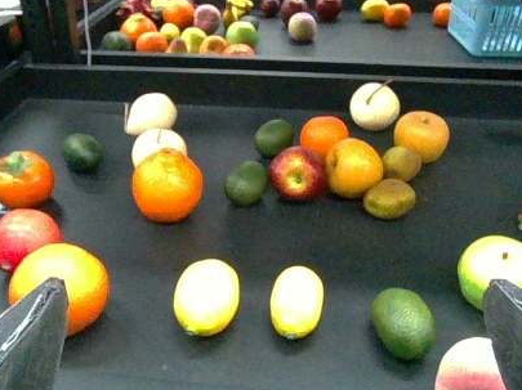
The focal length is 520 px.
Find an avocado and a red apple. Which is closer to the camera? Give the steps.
Avocado: pixel (402, 322), depth ≈ 49.6 cm
Red apple: pixel (23, 240), depth ≈ 59.1 cm
Comparison: 49.6 < 59.1
Closer to the camera: avocado
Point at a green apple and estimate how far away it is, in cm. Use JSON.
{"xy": [500, 267], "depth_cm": 54.3}
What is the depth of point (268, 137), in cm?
86.1
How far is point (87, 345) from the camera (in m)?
0.53
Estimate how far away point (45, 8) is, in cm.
126.9
